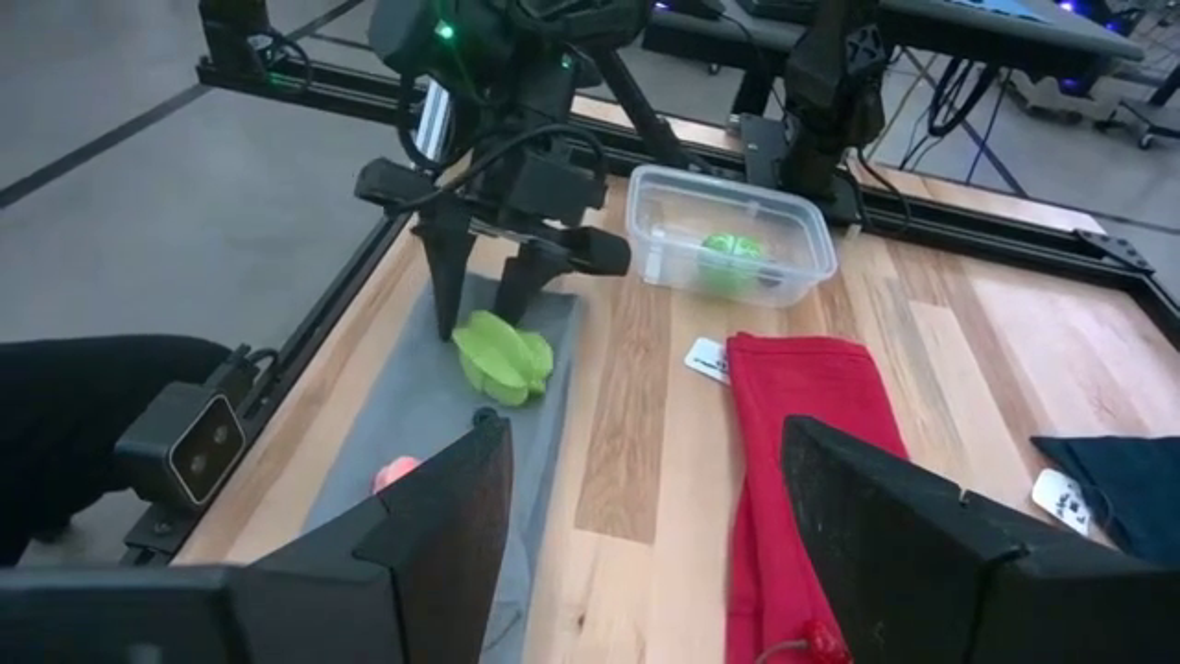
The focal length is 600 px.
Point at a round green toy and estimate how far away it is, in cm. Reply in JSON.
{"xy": [727, 277], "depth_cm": 48.2}
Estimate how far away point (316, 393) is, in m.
0.365
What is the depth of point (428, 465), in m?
0.084
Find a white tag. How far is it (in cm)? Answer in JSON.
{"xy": [1055, 489], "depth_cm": 40.9}
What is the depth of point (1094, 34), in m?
0.899
